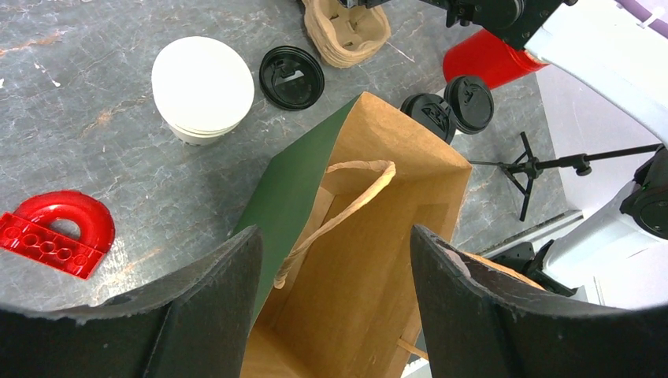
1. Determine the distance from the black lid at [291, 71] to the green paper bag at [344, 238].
10.3 inches.
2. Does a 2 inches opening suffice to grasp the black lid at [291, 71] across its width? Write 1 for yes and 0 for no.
0
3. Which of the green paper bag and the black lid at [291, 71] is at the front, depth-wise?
The green paper bag.
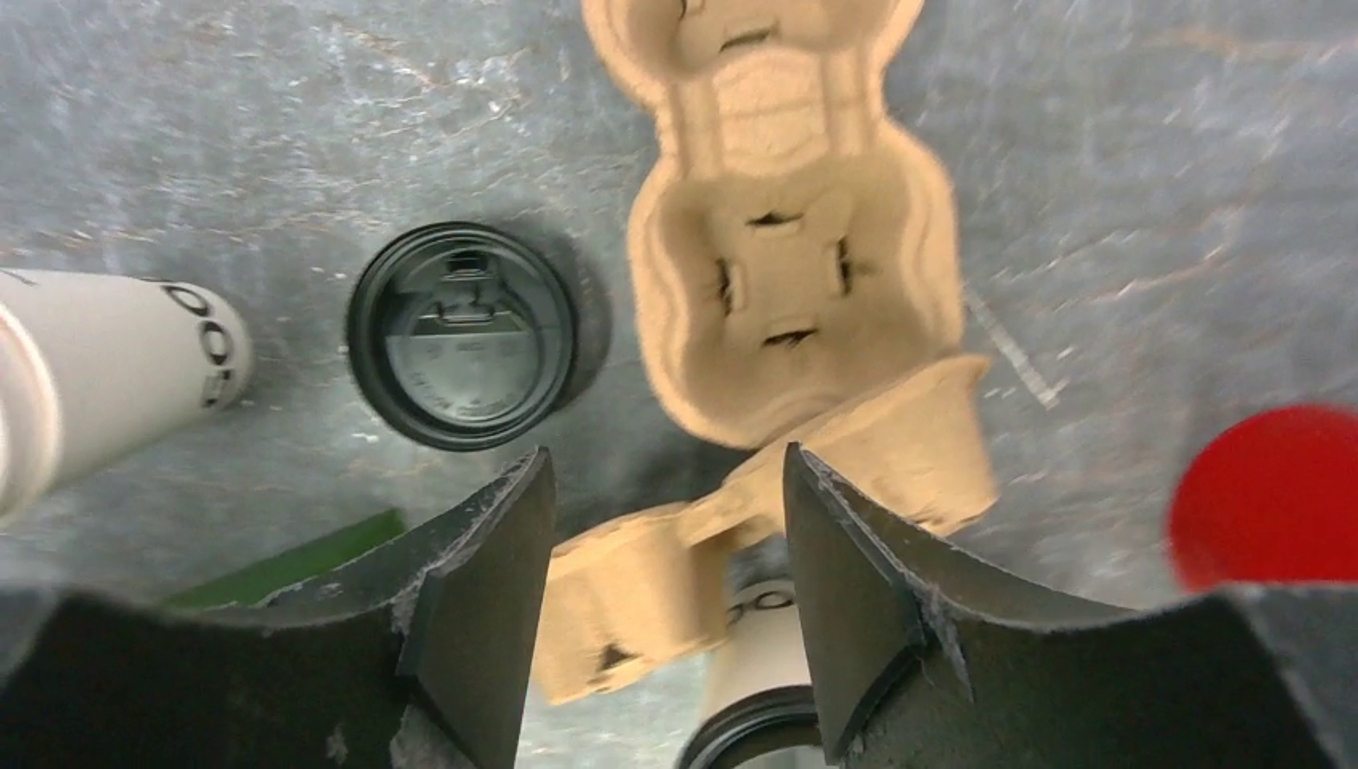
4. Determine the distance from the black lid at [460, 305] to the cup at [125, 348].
4.5 inches.
